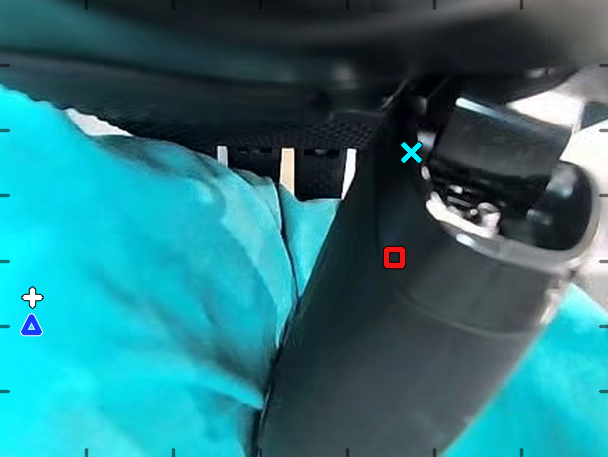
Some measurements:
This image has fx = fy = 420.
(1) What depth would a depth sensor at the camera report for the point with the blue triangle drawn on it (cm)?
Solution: I'd estimate 7.8 centimeters.
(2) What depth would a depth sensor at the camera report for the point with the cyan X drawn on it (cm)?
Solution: Maybe 6.1 centimeters.
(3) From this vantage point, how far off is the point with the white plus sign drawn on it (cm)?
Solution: About 7.9 centimeters from the camera.
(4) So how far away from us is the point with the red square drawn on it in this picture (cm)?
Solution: Its depth is about 6.2 centimeters.
